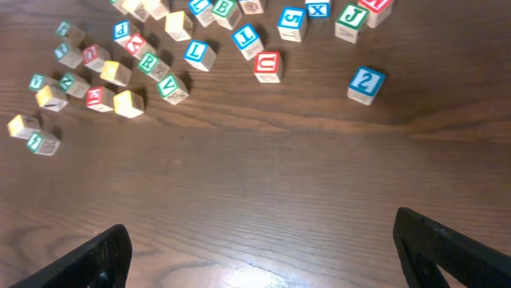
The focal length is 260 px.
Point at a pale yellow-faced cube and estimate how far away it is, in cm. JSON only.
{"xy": [24, 125], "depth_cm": 45.2}
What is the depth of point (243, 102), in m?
0.37
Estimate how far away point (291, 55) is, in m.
0.36
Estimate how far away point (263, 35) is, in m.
0.38
